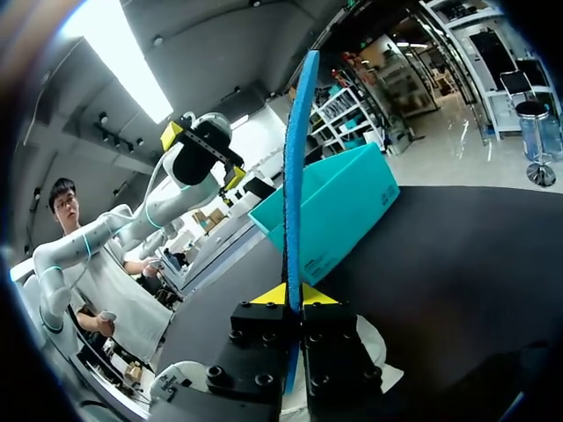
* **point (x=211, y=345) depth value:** 349 mm.
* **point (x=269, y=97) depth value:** 4385 mm.
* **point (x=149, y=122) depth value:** 2471 mm.
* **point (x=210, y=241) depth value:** 1973 mm.
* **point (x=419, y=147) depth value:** 2327 mm.
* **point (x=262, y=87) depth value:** 4316 mm.
